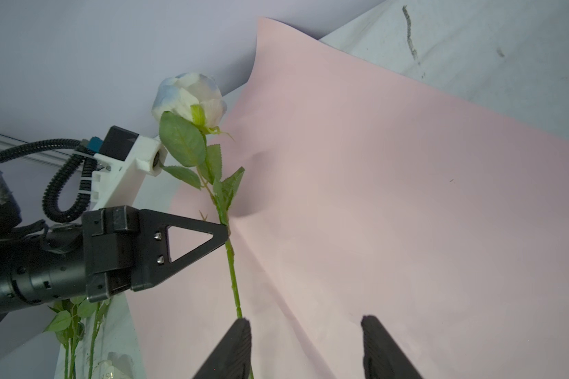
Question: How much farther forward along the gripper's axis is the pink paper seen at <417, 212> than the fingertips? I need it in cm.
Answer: 11.7

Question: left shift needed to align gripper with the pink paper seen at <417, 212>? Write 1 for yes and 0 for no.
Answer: 0

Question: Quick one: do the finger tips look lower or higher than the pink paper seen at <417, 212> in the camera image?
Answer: lower

